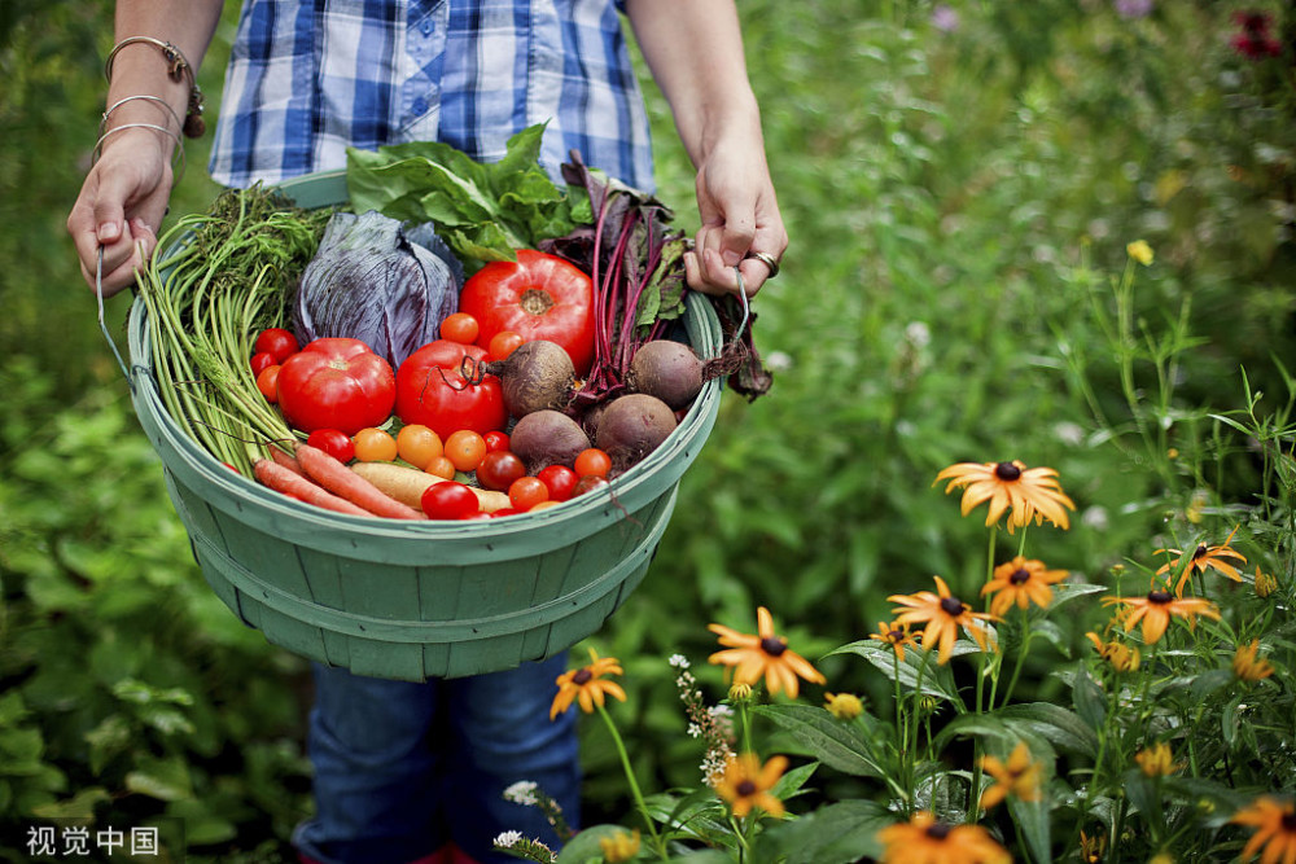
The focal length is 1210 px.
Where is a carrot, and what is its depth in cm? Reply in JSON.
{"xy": [419, 485], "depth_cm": 85.7}
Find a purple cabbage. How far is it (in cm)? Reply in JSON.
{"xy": [377, 285], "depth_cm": 93.1}
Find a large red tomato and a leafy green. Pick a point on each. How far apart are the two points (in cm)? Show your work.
Large red tomato: pixel (534, 303), depth: about 96.1 cm
Leafy green: pixel (468, 193), depth: about 97.0 cm
Offset in the image plane: about 10.5 cm
Depth offset = 97.0 - 96.1 = 0.9 cm
Distance = sqrt(offset in the image plane^2 + depth offset^2) = sqrt(10.5^2 + 0.9^2) = 10.5 cm
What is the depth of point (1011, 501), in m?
0.740
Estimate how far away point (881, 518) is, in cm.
130.9
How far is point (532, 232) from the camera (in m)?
1.038
